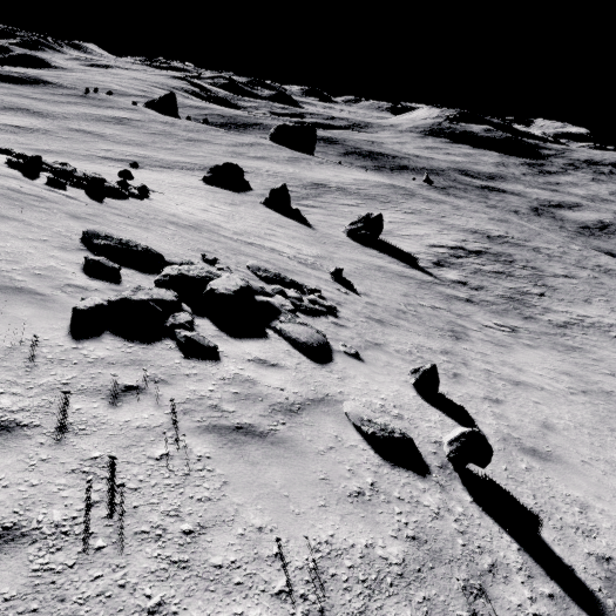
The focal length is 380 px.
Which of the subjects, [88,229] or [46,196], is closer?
[88,229]

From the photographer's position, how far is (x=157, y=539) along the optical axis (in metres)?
2.84

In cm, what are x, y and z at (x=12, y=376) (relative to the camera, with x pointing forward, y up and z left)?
(386, -73, 318)

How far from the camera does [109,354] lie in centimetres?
483

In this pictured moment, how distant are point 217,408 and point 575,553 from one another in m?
4.91

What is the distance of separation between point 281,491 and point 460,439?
2942 millimetres

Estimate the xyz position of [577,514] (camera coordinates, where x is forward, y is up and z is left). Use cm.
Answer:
(582, -309, -402)

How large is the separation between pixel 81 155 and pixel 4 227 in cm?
4232

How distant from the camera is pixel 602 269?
3773 centimetres

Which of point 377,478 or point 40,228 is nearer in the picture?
point 377,478

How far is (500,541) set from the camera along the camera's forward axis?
454cm

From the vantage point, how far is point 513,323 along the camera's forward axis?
1879 cm

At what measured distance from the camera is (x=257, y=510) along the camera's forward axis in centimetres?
346

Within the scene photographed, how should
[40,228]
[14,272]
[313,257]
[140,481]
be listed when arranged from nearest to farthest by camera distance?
[140,481] < [14,272] < [40,228] < [313,257]

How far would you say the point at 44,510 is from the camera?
8.90ft

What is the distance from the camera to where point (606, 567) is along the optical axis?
16.1 feet

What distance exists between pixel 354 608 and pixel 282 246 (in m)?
16.2

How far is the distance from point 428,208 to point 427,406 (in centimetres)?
4471

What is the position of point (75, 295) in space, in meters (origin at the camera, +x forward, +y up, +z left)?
(5.95, 0.21, 3.81)

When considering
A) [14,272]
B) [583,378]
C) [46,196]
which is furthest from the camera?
[583,378]

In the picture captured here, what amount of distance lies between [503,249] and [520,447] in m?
32.7

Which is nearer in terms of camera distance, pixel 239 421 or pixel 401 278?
pixel 239 421

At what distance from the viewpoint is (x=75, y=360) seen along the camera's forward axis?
4.47 metres
